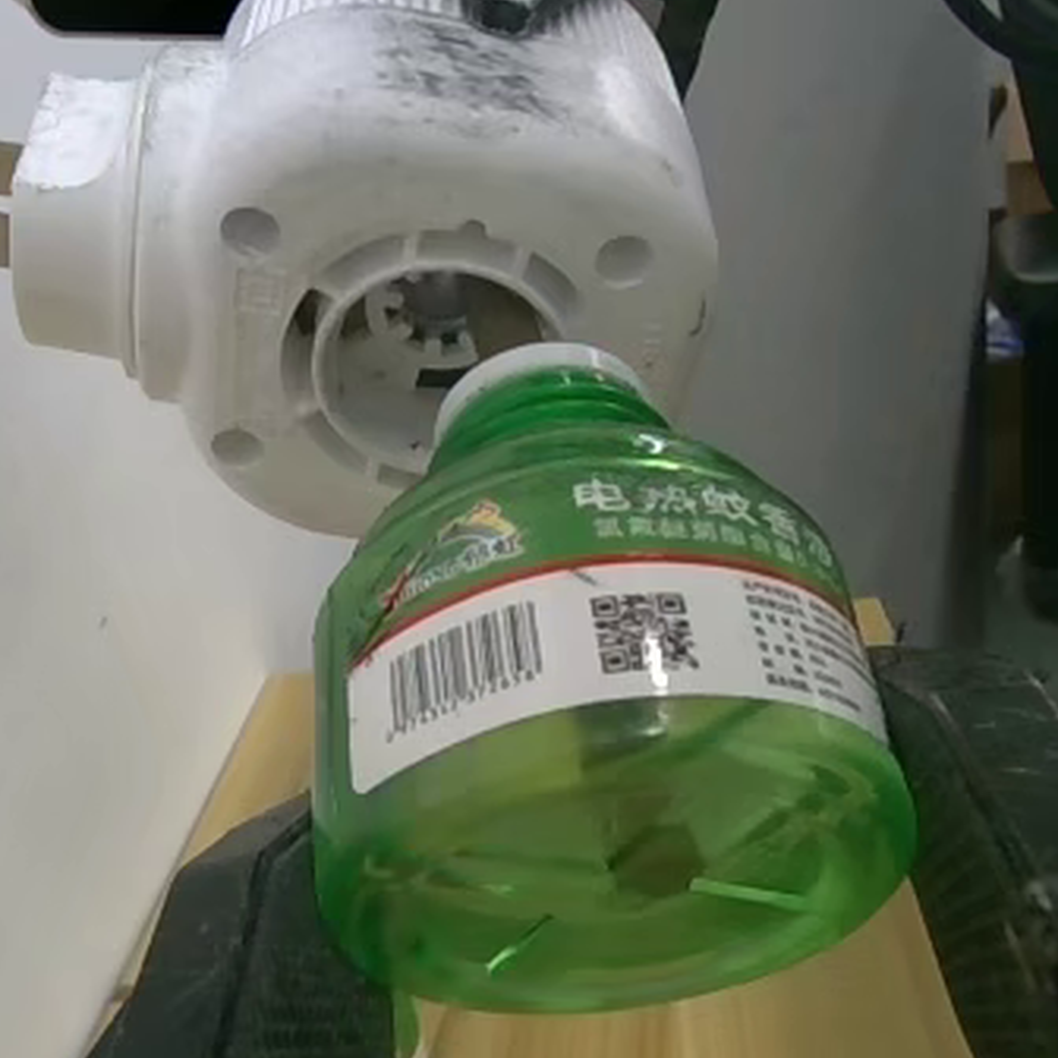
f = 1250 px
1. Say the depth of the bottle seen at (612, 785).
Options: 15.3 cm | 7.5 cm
7.5 cm
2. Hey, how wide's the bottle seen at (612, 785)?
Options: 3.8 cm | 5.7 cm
3.8 cm
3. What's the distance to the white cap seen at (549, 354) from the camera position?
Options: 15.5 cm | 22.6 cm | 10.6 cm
10.6 cm
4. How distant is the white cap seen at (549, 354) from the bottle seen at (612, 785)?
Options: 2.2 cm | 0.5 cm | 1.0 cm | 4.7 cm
4.7 cm
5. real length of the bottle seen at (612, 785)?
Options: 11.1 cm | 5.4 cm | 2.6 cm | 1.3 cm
5.4 cm
